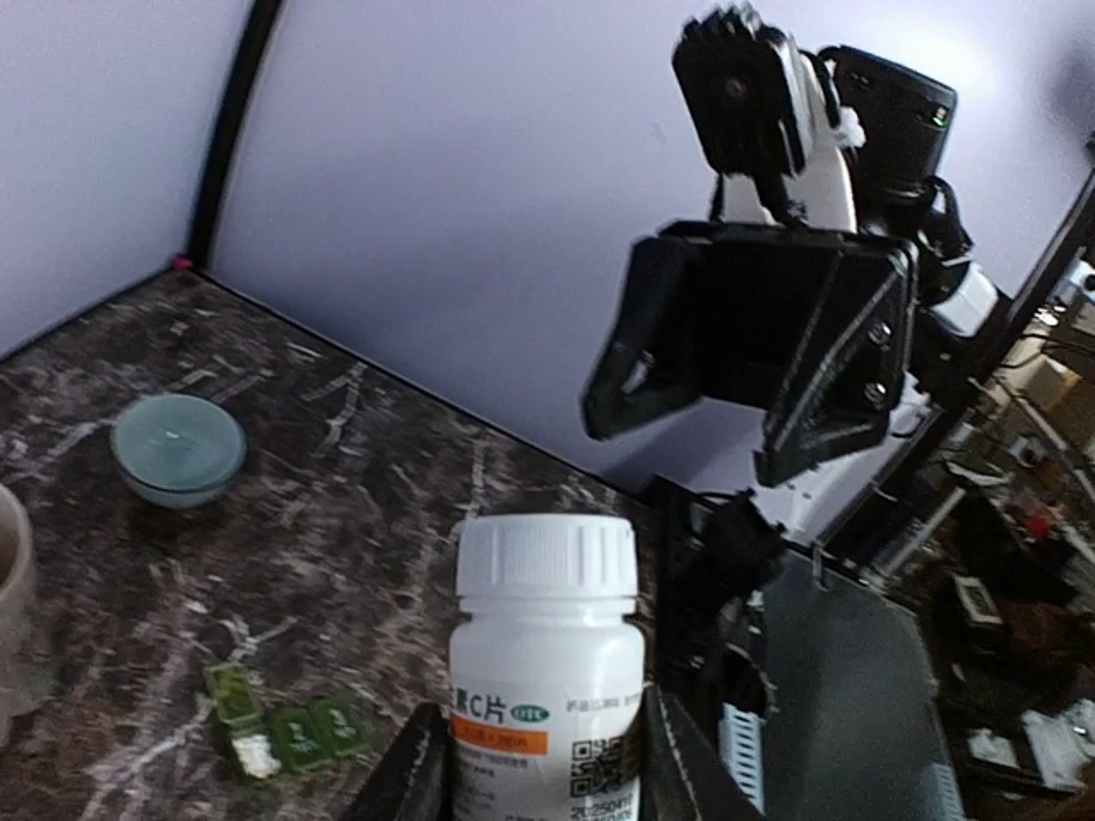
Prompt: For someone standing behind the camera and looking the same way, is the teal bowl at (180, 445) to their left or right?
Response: left

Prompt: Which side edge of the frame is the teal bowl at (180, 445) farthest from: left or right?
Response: right

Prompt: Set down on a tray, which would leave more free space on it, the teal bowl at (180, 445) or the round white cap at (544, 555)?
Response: the round white cap

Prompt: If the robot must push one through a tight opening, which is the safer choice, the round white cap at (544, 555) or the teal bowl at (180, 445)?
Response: the round white cap

